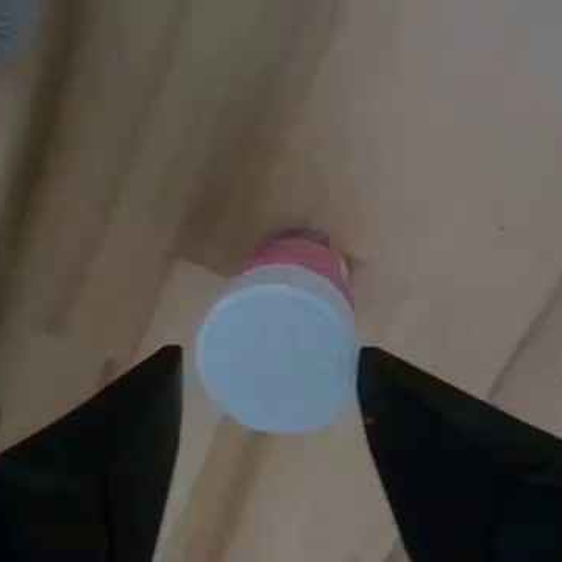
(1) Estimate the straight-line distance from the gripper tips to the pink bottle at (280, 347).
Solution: 0.9 centimetres
